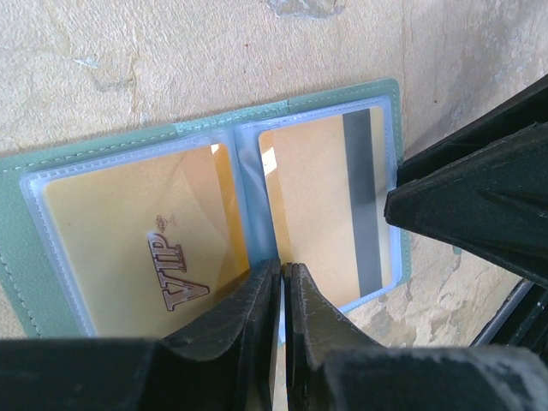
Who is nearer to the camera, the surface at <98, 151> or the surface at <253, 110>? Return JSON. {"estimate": "surface at <98, 151>"}
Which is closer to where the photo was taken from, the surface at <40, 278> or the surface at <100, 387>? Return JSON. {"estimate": "surface at <100, 387>"}
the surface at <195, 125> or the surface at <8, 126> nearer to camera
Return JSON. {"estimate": "surface at <8, 126>"}
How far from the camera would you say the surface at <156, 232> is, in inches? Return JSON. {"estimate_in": 4.8}
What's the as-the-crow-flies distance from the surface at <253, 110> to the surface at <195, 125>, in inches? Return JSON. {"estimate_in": 0.9}
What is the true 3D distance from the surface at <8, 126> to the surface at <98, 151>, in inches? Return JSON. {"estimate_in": 0.9}
